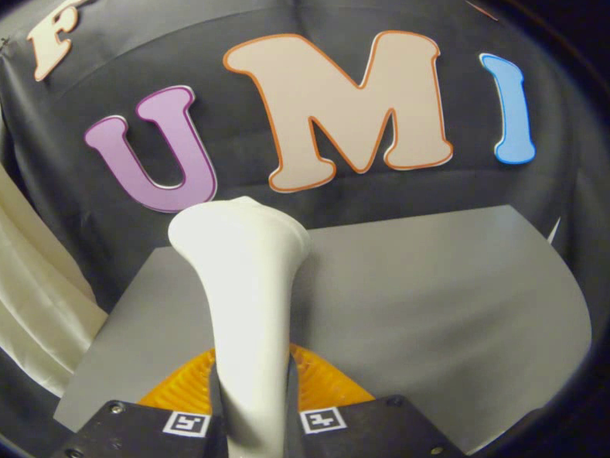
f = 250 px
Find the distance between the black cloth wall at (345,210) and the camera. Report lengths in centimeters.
44.3 centimeters from the camera.
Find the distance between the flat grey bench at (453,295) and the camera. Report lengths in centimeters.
22.4 centimeters from the camera.
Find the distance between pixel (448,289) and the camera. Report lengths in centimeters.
23.3 centimeters from the camera.
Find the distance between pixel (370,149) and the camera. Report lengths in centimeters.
36.8 centimeters from the camera.
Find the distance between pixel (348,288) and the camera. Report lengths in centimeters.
25.6 centimeters from the camera.
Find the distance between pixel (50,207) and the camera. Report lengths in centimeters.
36.6 centimeters from the camera.
